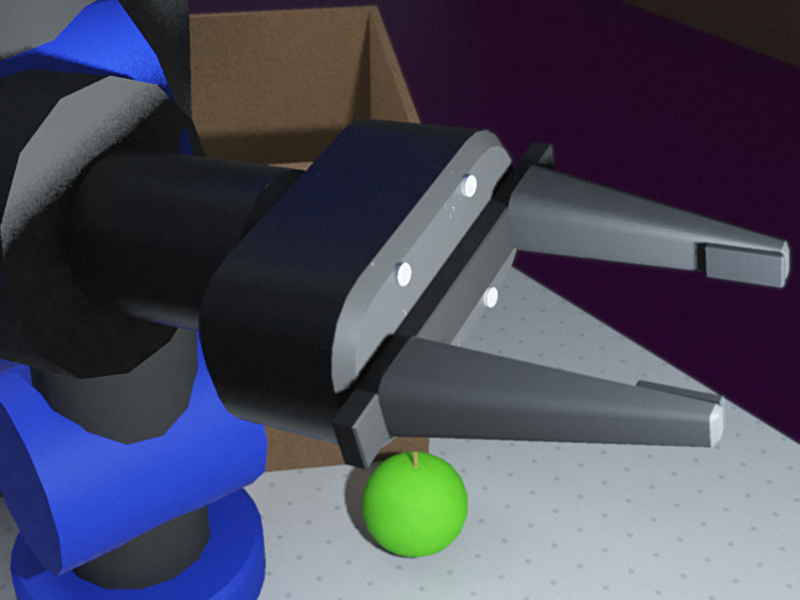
### how much further back is point (557,118) compared to point (282,14)
approximately 264.4 centimetres

### Point (111,334): less than 80 centimetres from camera?
yes

### Need the closer of point (86,130) and point (625,6) to the camera.
point (86,130)

### Quick one: depth of point (227,106)?
approximately 90.4 centimetres

### How far does point (179,398) lie from the point of view of this shot?
approximately 59.1 centimetres

### What is the Euclidean distance between point (557,118) and point (111,334)?
approximately 328.0 centimetres

